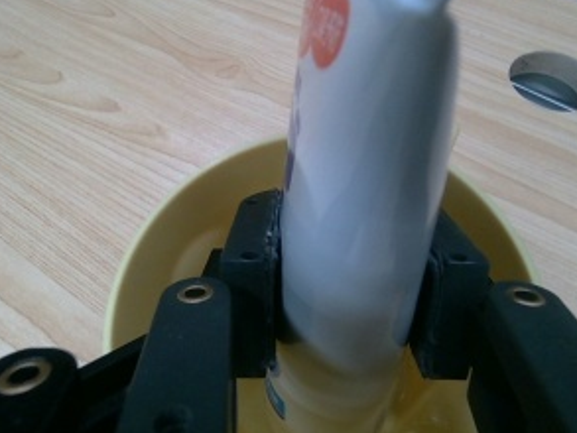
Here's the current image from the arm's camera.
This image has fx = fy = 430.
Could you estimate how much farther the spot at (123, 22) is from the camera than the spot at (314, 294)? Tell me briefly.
Around 22.2cm, I think.
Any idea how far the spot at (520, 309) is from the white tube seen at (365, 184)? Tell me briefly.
Roughly 3.5cm in a straight line.
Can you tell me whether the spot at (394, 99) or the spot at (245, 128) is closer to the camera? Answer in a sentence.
It looks like the spot at (394, 99) is nearer.
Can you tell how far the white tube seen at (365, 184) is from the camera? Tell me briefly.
Close to 5.8cm.
